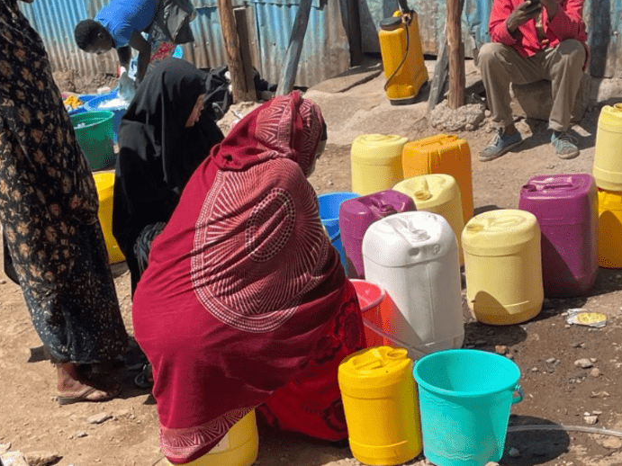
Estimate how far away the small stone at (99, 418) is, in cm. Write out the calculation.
Edge pixels: (87, 422), (111, 415)
Actual span ≈ 11.1 cm
Apparent span = √((111 - 87)² + (422 - 415)²) = 25 px
Focal length ≈ 880 px
Distance from the camera = focal length · actual span / apparent span = 880 · 11.1 / 25 = 390.7 cm
